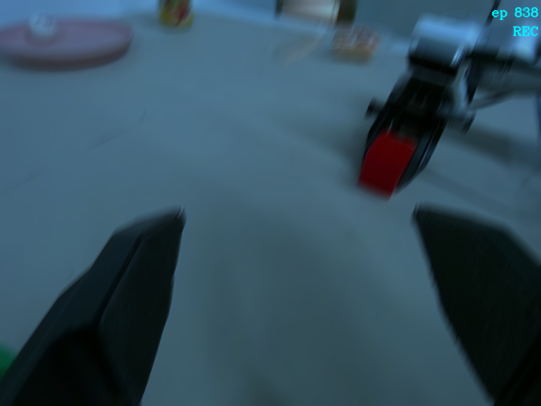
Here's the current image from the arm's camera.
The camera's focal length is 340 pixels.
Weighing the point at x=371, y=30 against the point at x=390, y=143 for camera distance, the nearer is the point at x=390, y=143.
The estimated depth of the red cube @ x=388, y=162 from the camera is 25.8 centimeters.
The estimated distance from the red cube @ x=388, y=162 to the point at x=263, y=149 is 11.8 centimeters.
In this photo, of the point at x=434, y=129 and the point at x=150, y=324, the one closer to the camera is the point at x=150, y=324.
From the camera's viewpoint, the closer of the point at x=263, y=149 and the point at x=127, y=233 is the point at x=127, y=233.
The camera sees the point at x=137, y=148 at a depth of 30.3 centimeters.
